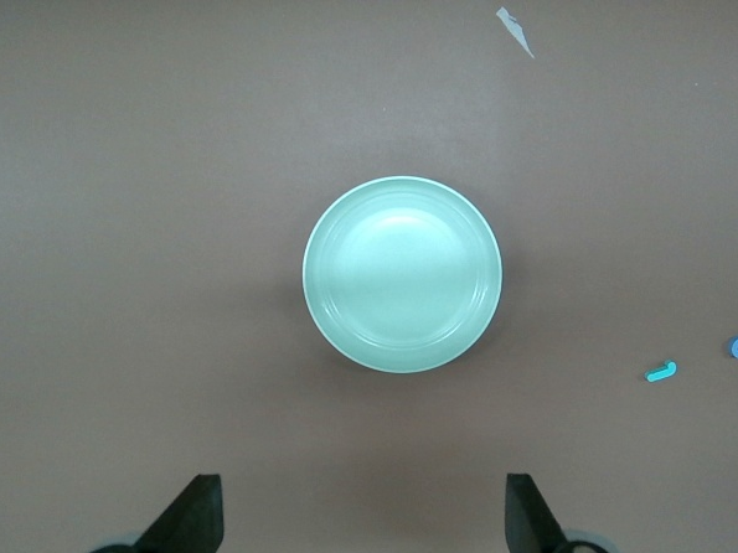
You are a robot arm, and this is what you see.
[INFO] lateral correction for the green plate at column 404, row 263: Right.
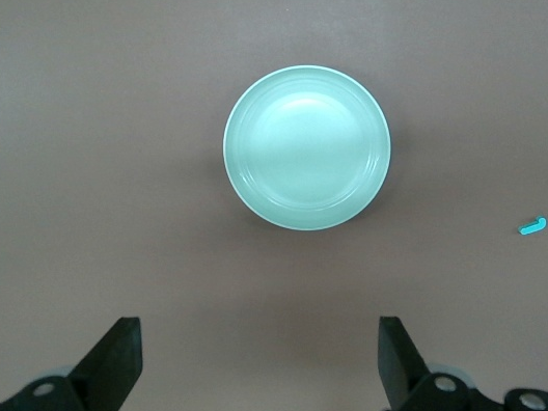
[INFO] lateral correction for the green plate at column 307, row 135: Right.
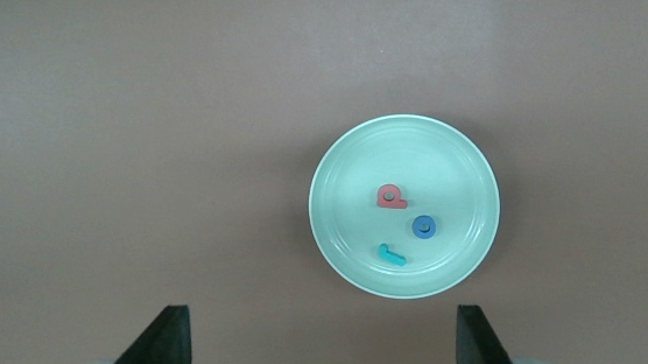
[INFO] lateral correction for the green plate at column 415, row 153: Right.
